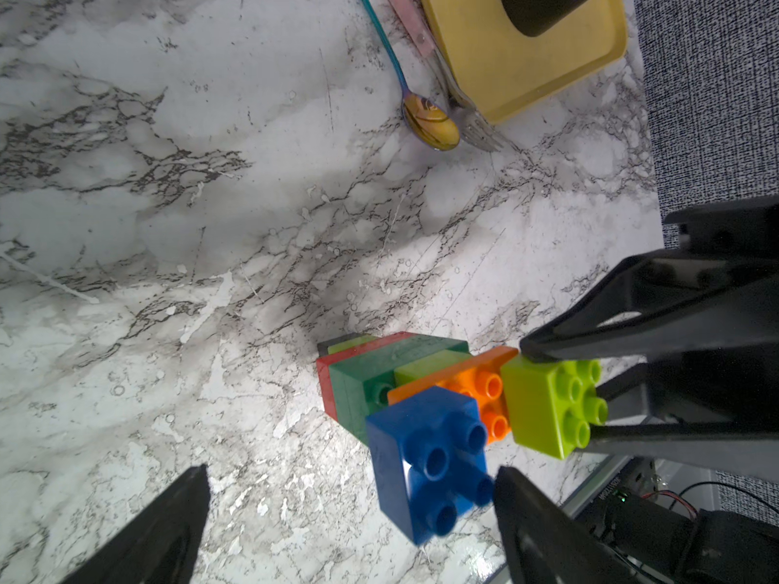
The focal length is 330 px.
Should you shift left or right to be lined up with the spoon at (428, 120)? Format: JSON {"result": "right"}
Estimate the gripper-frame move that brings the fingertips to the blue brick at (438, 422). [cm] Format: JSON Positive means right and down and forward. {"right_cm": 2.5, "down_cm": -1.9, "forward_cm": 0.3}
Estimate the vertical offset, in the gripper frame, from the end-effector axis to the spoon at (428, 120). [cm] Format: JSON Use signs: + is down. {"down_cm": -8.9}
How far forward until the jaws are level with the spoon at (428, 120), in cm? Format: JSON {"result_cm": 21.7}
